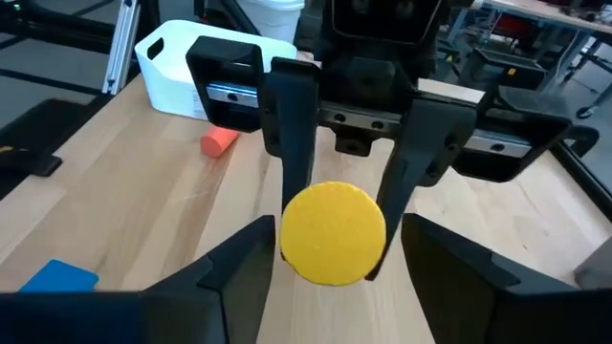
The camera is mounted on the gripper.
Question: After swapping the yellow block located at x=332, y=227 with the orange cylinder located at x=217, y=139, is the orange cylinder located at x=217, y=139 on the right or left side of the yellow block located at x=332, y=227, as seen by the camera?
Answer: right

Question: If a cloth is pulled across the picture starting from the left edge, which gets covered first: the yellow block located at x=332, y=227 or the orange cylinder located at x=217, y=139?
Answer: the orange cylinder

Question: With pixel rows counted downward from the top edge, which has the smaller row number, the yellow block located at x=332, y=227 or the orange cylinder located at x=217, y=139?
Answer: the orange cylinder

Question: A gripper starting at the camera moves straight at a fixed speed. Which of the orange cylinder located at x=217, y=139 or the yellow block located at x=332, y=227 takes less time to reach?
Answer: the yellow block

